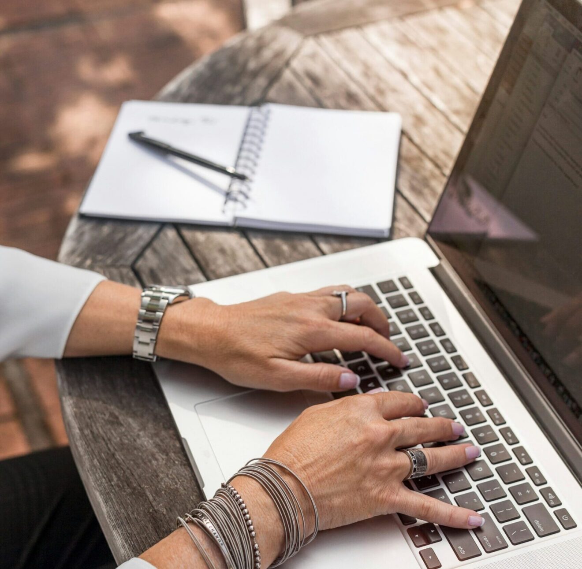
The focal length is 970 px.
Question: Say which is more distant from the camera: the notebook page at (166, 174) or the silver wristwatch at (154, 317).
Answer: The notebook page

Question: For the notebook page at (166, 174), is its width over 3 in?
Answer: Yes

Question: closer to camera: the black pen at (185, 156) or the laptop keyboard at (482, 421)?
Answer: The laptop keyboard

